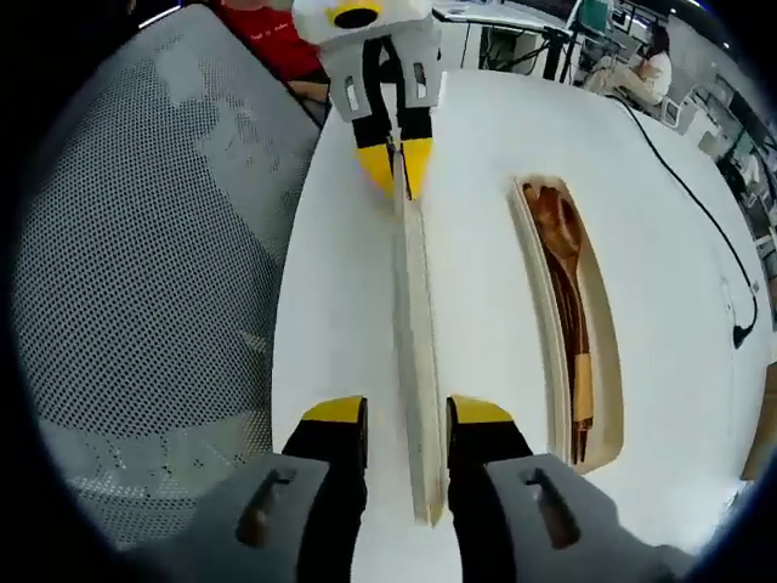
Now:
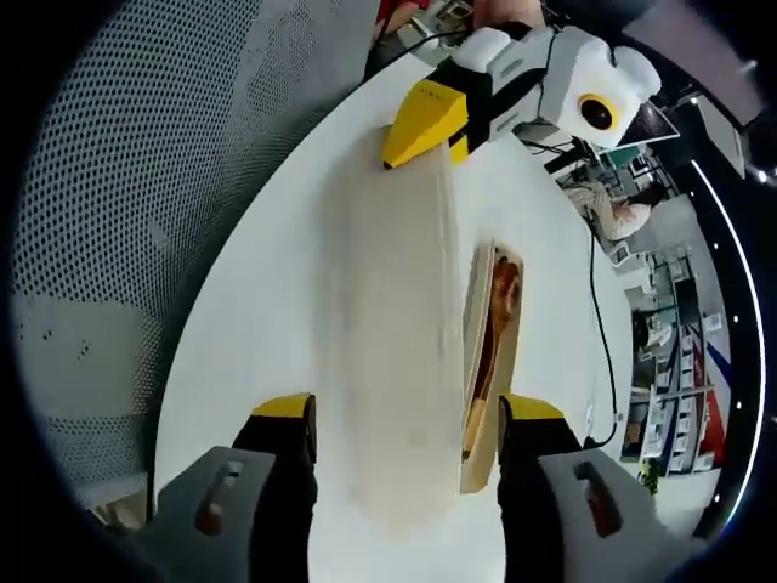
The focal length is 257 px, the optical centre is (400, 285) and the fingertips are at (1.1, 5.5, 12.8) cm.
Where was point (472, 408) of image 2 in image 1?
[575, 370]
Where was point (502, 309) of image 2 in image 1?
[561, 240]
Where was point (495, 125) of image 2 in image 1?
[418, 86]
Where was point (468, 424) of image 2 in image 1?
[573, 391]
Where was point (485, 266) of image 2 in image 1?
[521, 210]
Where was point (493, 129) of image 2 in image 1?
[421, 90]
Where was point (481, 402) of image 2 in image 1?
[585, 358]
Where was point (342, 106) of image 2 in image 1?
[313, 164]
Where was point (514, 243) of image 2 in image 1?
[540, 168]
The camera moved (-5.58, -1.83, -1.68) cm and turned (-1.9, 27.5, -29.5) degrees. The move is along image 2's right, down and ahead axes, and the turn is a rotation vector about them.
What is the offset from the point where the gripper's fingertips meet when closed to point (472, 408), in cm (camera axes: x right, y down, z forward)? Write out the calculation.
In image 1: (575, 370)
Lens distortion: too large to triangulate
Estimated depth ≈ 18.8 cm
Right of the camera ≈ 6.0 cm
Down from the camera ≈ 10.1 cm
From the fingertips = (right, down, depth) − fingertips = (6.0, 10.1, 18.8) − (1.1, 5.5, 12.8) = (4.9, 4.6, 6.0) cm
Would closing now pinch that exact spot? no
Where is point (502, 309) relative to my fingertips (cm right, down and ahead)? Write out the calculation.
In image 1: (561, 240)
Lens distortion: too large to triangulate
Estimated depth ≈ 22.3 cm
Right of the camera ≈ 9.4 cm
Down from the camera ≈ 2.2 cm
From the fingertips = (right, down, depth) − fingertips = (9.4, 2.2, 22.3) − (1.1, 5.5, 12.8) = (8.3, -3.3, 9.5) cm
Would closing now pinch that exact spot? no
